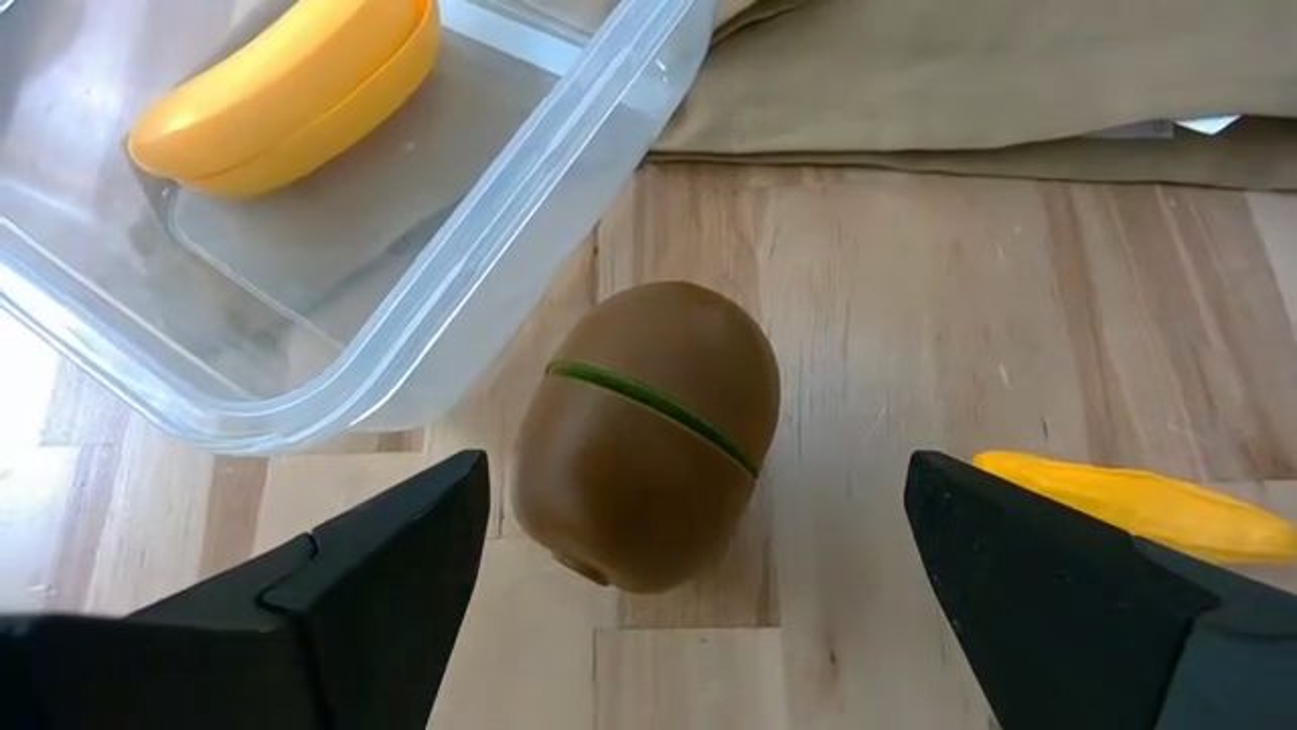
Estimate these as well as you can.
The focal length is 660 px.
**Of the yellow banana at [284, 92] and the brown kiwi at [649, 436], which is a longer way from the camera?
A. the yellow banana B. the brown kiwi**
A

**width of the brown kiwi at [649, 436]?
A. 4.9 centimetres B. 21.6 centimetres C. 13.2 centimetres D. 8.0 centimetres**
A

